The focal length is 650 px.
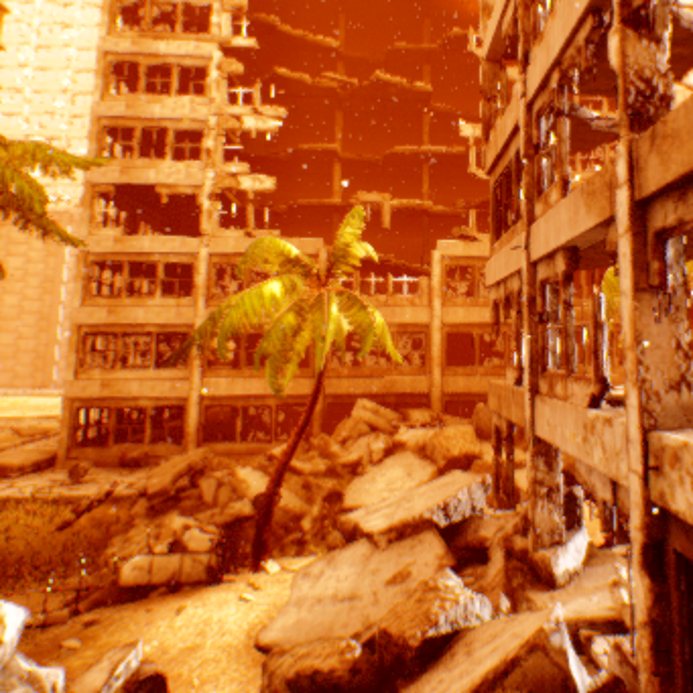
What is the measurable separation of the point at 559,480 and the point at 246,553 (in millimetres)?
10009

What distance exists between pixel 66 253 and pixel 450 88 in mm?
51447

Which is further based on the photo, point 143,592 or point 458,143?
point 458,143

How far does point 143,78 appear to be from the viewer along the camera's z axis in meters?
29.6

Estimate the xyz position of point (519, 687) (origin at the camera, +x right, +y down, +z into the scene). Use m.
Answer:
(1.66, 3.09, 6.45)

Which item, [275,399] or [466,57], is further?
[466,57]

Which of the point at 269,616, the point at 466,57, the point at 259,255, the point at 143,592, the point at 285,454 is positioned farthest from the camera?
the point at 466,57

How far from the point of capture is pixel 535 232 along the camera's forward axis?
10857 mm

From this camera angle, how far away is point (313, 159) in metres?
36.1

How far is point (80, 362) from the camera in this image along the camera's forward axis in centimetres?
2975

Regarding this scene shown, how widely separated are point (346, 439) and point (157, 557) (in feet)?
39.3

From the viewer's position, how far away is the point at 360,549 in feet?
44.8

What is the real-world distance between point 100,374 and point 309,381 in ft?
27.9

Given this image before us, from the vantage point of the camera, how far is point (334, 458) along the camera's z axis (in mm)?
24243

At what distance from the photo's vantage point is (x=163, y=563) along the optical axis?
49.9ft

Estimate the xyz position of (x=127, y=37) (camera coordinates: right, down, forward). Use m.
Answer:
(-9.79, -14.07, 29.65)

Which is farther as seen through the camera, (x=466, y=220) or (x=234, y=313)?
(x=466, y=220)

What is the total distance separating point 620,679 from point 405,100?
3166 cm

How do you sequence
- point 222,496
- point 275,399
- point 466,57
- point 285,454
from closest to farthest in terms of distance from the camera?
point 285,454, point 222,496, point 275,399, point 466,57

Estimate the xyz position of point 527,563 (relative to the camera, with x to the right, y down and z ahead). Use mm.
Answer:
(3185, 3661, 11602)

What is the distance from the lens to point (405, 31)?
37.6 m

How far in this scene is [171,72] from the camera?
105 ft

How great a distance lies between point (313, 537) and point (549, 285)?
11542 mm
